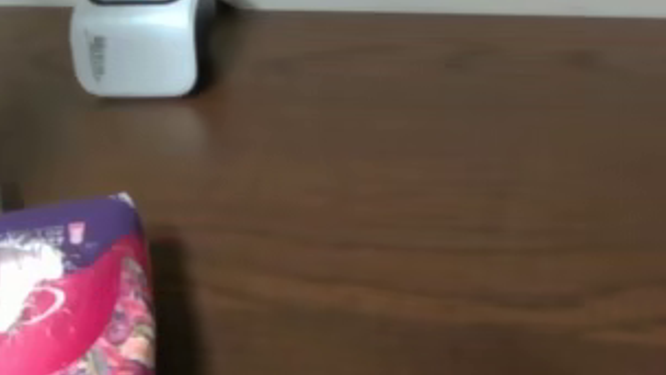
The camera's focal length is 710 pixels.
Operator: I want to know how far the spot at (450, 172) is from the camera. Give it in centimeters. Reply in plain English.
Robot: Looking through the camera, the spot at (450, 172) is about 41.3 centimeters away.
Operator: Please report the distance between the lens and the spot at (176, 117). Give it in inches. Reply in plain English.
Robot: Looking through the camera, the spot at (176, 117) is about 18.6 inches away.
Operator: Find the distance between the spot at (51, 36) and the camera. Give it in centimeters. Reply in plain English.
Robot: From where the picture was taken, the spot at (51, 36) is about 58.5 centimeters away.
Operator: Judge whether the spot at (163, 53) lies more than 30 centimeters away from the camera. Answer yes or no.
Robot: yes
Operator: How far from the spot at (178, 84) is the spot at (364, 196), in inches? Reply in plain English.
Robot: The distance separating the spot at (364, 196) and the spot at (178, 84) is roughly 6.5 inches.
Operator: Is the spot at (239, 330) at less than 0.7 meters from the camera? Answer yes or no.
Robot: yes
